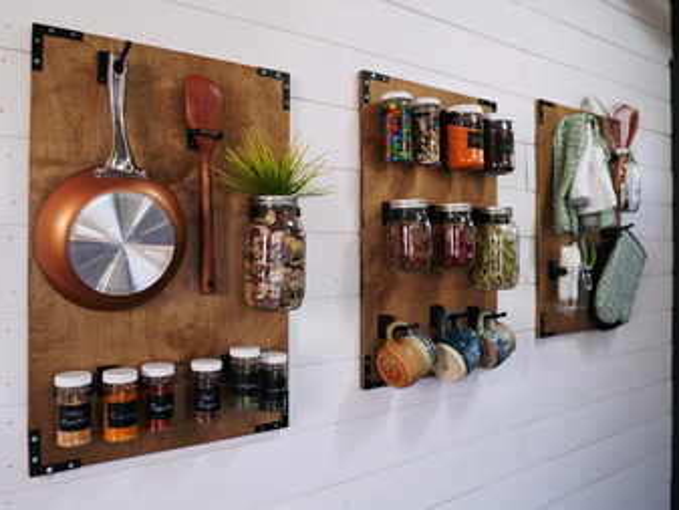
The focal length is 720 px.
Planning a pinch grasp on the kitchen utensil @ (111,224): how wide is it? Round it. 8 inches
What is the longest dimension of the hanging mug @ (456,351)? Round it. 5 inches
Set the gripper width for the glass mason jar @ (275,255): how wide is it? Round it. 3 inches
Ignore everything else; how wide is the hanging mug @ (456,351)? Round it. 3 inches
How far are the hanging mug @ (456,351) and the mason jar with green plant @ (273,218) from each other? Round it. 19 inches
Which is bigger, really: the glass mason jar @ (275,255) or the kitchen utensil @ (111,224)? The kitchen utensil
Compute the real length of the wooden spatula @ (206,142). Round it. 13 inches
